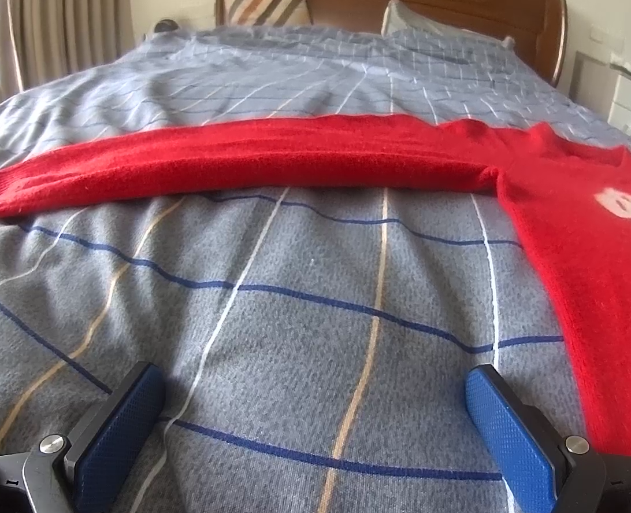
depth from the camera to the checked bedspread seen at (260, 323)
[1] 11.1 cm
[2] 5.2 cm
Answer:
[1] 11.1 cm
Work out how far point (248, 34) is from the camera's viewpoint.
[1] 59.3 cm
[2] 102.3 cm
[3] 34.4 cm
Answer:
[2] 102.3 cm
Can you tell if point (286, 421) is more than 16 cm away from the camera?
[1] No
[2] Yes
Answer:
[1] No
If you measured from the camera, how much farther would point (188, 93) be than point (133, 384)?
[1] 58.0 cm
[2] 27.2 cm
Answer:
[2] 27.2 cm
